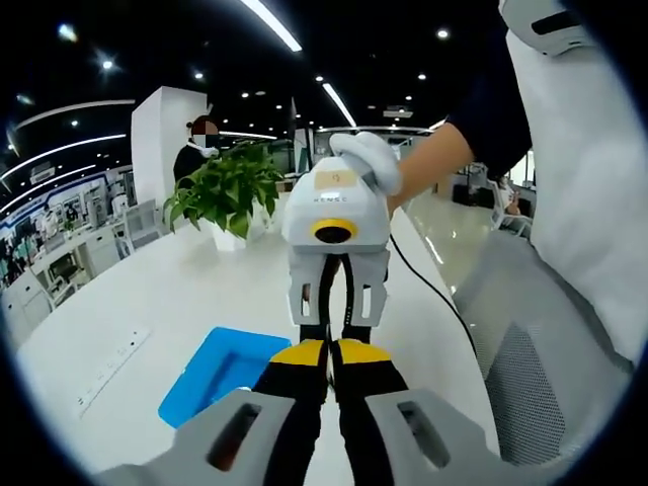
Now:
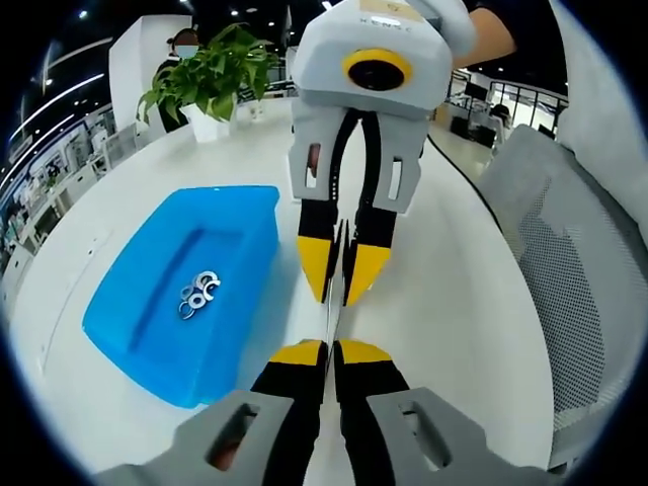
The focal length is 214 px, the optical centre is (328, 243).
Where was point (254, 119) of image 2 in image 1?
[267, 229]
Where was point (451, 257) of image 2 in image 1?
[415, 374]
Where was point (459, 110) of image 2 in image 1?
[458, 178]
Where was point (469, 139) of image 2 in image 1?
[471, 205]
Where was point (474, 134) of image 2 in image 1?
[475, 198]
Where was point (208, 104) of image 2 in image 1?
[226, 222]
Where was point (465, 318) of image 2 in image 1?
hidden
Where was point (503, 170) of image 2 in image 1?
[479, 278]
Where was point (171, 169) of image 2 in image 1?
[197, 279]
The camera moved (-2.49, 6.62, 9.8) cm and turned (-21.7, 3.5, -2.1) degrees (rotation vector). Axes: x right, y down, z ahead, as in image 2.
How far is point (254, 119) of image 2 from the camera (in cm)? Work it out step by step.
Match in image 1: (267, 229)
Lens distortion: too large to triangulate
Depth: about 61.6 cm
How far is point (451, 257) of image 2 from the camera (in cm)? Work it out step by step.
Match in image 1: (415, 374)
Lens distortion: too large to triangulate
Depth: about 18.4 cm
